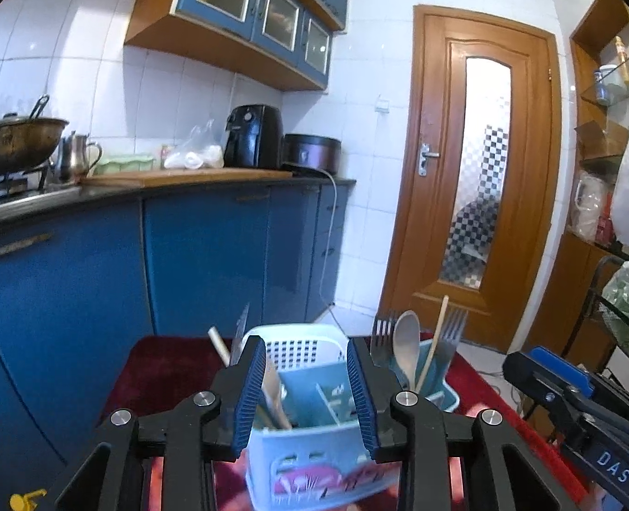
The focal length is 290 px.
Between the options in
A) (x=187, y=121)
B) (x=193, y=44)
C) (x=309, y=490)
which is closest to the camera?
(x=309, y=490)

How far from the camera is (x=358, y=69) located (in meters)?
1.38

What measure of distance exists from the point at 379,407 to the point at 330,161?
1.42 meters

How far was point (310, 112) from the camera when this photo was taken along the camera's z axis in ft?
5.14

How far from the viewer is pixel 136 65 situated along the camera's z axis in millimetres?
738

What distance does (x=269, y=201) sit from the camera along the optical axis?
3.011ft

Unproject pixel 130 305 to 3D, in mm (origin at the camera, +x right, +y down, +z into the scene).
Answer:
(-391, 102, 512)

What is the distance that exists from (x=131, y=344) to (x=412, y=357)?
1.930 feet

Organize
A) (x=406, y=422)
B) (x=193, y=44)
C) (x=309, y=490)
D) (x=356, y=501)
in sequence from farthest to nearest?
(x=193, y=44), (x=356, y=501), (x=309, y=490), (x=406, y=422)

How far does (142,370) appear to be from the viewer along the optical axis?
0.33 meters

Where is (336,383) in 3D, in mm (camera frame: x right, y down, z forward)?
(18, 105, 219)

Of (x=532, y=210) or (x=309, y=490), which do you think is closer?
(x=309, y=490)

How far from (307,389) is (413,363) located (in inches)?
3.75

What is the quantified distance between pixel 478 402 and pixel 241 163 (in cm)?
107.7

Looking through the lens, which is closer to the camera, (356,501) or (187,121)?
(356,501)

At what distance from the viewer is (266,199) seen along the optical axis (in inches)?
35.27

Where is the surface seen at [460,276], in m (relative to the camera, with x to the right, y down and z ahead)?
(0.814, 0.109, 1.444)

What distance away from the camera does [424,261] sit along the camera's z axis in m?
1.50

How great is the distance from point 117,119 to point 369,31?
55.63 inches

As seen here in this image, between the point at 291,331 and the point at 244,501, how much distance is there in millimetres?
210

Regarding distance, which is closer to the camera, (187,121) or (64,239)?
(64,239)

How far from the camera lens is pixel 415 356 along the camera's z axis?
229 millimetres

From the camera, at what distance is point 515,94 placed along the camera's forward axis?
1050 mm
